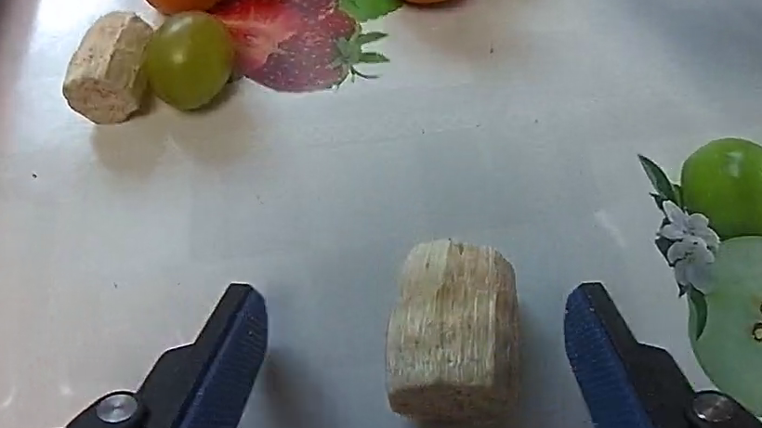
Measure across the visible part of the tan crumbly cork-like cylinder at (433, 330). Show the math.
Actual size ≈ 2.6 cm
Opposite edges: (387, 330), (518, 330)
Size in the image = 518 - 387 = 131 px
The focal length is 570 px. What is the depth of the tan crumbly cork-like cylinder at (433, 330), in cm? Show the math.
Depth = focal length × actual size / size in the image = 570 × 2.6 / 131 = 11.3 cm
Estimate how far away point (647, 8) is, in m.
0.203
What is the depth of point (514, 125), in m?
0.166
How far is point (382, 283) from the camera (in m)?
0.137
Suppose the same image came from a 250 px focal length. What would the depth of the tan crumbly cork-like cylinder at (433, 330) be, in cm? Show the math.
Depth = focal length × actual size / size in the image = 250 × 2.6 / 131 = 5.0 cm
